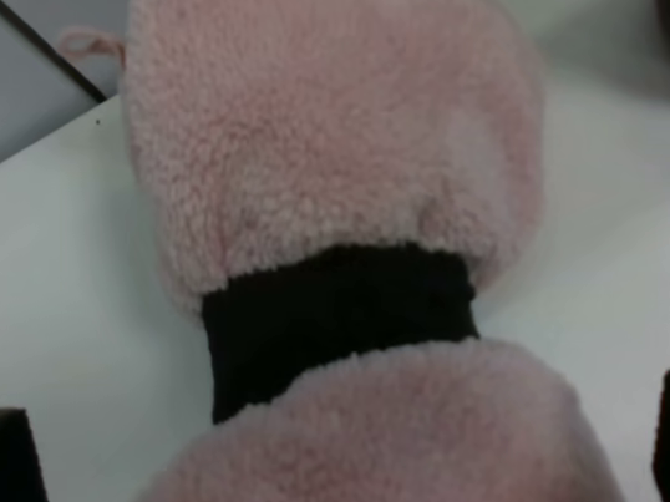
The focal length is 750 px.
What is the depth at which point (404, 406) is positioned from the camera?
0.376 ft

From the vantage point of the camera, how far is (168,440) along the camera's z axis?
0.606ft

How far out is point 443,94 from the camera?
0.474 feet

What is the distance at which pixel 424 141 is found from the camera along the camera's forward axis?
140 millimetres

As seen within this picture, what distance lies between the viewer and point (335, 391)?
4.61 inches

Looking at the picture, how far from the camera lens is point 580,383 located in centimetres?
16.5

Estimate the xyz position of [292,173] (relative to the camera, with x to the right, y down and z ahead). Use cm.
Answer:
(-0.8, -1.4, 13.2)

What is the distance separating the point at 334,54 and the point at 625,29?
92mm

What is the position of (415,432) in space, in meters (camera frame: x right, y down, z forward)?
(0.012, 0.027, 0.112)

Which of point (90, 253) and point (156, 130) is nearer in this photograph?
point (156, 130)

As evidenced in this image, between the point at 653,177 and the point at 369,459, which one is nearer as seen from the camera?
the point at 369,459

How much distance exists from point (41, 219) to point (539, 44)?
14.5cm

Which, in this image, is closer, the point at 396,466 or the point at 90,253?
the point at 396,466

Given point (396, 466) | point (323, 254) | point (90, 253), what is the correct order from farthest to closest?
point (90, 253) → point (323, 254) → point (396, 466)

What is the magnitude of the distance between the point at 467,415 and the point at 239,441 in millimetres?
35

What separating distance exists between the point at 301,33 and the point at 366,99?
1.7 cm

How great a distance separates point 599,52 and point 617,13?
12 mm

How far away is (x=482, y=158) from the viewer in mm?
147

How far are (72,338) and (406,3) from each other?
0.403 ft

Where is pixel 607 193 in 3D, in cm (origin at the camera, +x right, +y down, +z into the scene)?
(6.4, -1.3, 17.8)

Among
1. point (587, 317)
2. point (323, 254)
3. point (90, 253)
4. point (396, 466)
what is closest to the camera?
point (396, 466)

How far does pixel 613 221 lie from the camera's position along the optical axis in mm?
175

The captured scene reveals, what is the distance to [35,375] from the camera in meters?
0.200
